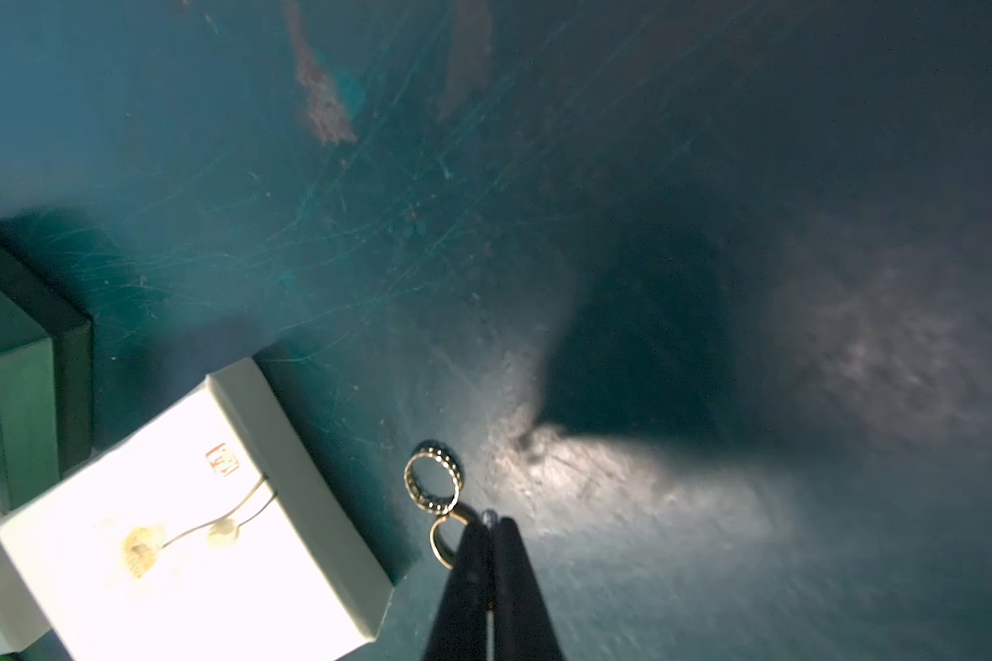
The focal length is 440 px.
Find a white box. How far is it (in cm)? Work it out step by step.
Pixel: (195, 623)
Endpoints: (66, 647), (326, 486)
Size in the image = √((326 − 66)² + (647 − 486)²) = 306 px
Physical size ≈ 9.2 cm
Distance = focal length × physical size ÷ size in the image = 440 × 9.2 ÷ 306 = 13.2 cm
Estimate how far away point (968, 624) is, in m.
0.083
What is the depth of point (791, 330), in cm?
8.1
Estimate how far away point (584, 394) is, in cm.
10.1
